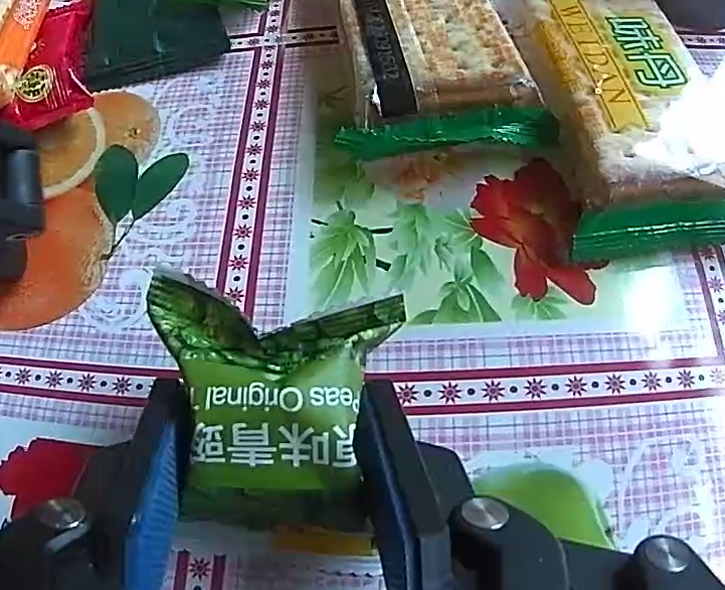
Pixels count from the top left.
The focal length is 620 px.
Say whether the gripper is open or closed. Closed around a packet
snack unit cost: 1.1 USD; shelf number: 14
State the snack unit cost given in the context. The snack unit cost is 1.1 USD.
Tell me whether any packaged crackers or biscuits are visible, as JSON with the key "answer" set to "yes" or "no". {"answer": "yes"}
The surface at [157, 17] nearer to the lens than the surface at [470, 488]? Nope
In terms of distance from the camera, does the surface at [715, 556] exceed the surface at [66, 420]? Nope
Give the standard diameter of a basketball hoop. 18 inches (about 46 cm)
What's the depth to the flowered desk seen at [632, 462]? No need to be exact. 120 mm
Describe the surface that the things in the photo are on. They are on a table covered with a checked cloth printed with flowers and fruit.
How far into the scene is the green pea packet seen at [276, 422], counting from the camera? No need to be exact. 100 mm
